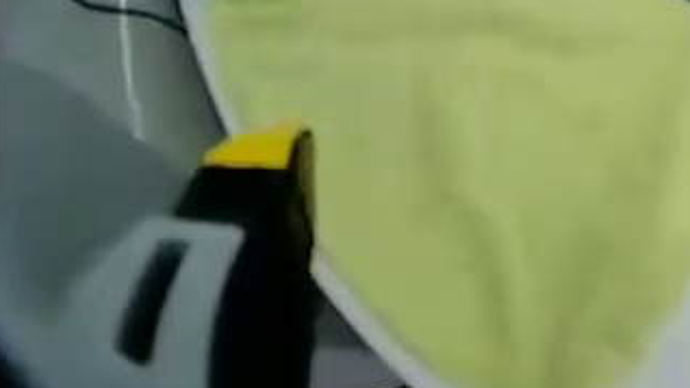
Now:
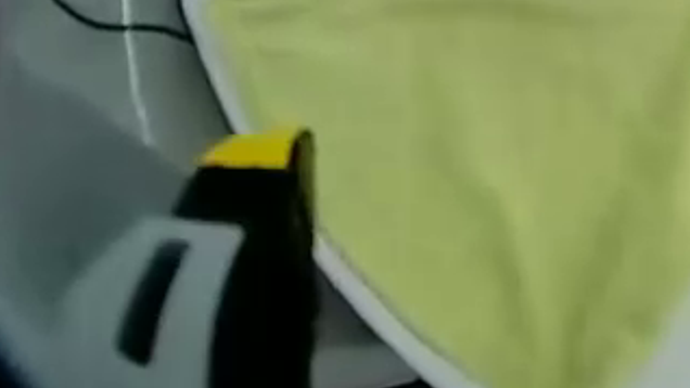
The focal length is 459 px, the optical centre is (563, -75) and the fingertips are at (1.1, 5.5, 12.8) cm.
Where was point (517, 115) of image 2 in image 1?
[508, 131]
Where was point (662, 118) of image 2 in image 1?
[653, 138]
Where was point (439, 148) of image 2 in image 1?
[428, 159]
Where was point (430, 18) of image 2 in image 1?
[423, 30]
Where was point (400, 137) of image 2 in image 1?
[391, 148]
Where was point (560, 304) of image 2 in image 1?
[544, 316]
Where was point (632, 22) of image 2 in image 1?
[625, 44]
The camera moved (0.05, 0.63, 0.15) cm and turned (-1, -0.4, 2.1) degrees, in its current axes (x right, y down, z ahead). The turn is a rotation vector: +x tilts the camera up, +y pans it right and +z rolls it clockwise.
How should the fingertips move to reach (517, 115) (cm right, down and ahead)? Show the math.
Same point in image 1: (508, 131)
Lens distortion: too large to triangulate
Depth by eye ≈ 19.7 cm
Right of the camera ≈ -2.1 cm
Down from the camera ≈ 8.8 cm
From the fingertips = (right, down, depth) − fingertips = (-2.1, 8.8, 19.7) − (1.1, 5.5, 12.8) = (-3.2, 3.3, 6.9) cm
Between the fingers? no
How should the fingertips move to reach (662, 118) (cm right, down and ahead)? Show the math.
Same point in image 1: (653, 138)
Lens distortion: too large to triangulate
Depth by eye ≈ 18.5 cm
Right of the camera ≈ 4.3 cm
Down from the camera ≈ 8.5 cm
From the fingertips = (right, down, depth) − fingertips = (4.3, 8.5, 18.5) − (1.1, 5.5, 12.8) = (3.2, 3.0, 5.7) cm
Between the fingers? no
